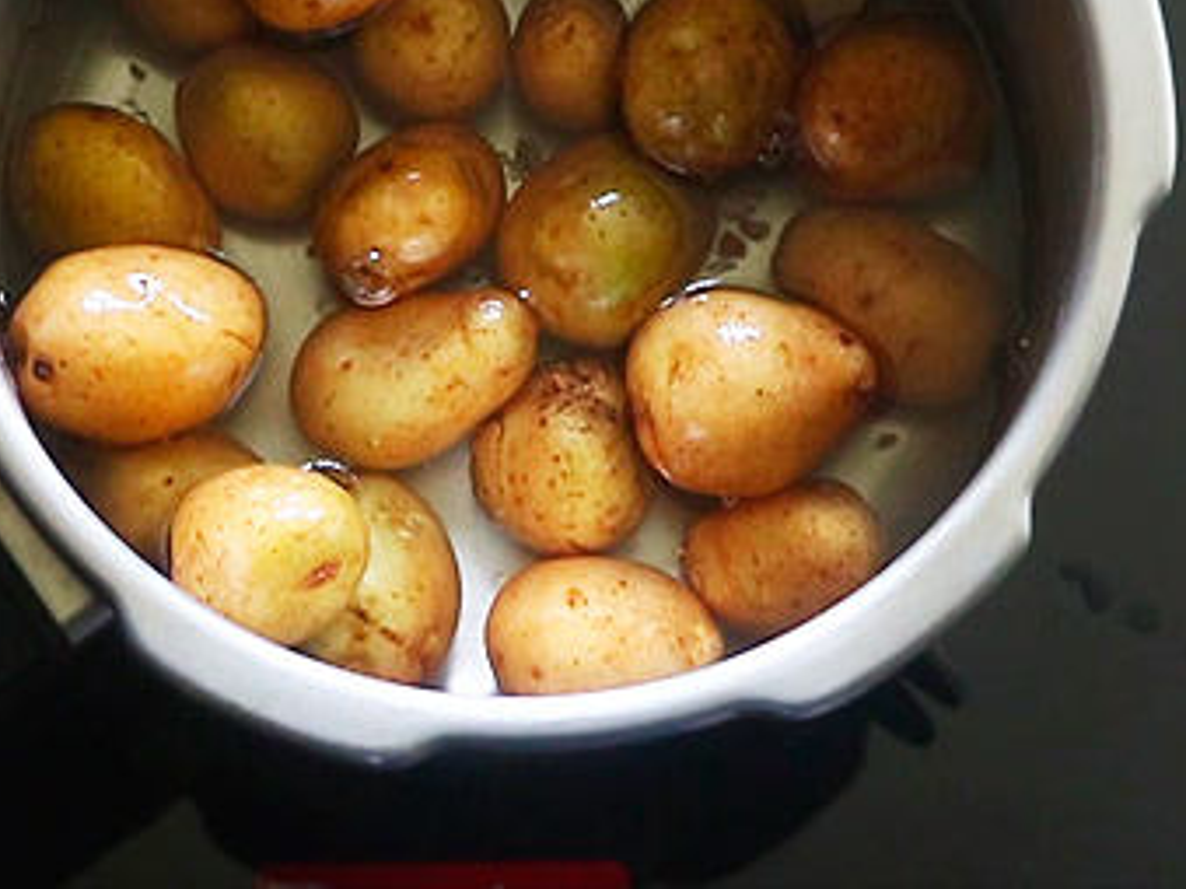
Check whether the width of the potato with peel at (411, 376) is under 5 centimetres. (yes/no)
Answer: yes
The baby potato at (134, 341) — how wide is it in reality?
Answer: around 3.1 centimetres
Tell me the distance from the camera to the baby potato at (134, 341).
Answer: around 52.1 centimetres
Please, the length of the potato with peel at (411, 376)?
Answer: around 4.4 centimetres
